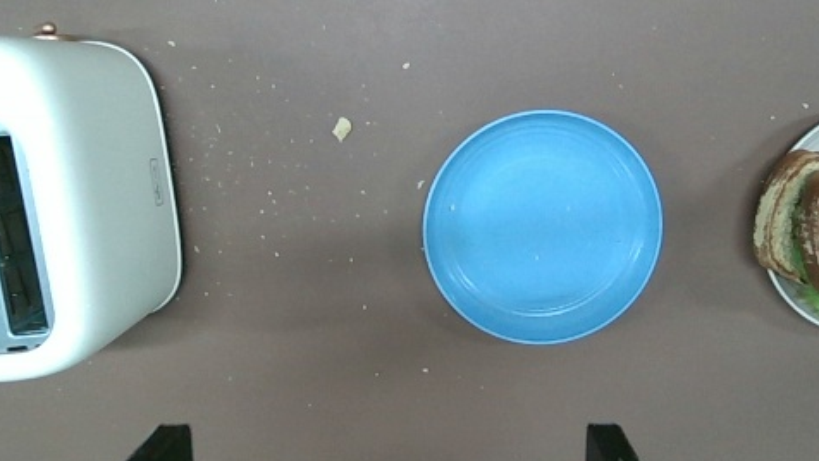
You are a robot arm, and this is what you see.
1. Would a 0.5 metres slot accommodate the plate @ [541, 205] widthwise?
yes
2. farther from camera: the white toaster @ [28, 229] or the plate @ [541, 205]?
the plate
